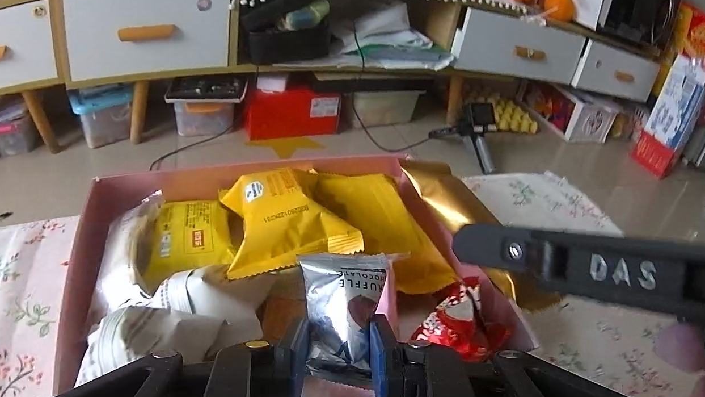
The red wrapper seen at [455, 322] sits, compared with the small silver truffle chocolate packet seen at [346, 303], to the right in the photo.
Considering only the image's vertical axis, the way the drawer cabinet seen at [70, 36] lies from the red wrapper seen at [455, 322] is up.
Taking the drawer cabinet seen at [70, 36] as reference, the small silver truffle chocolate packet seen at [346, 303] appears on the right side in the photo.
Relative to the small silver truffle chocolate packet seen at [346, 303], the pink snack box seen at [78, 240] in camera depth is farther.
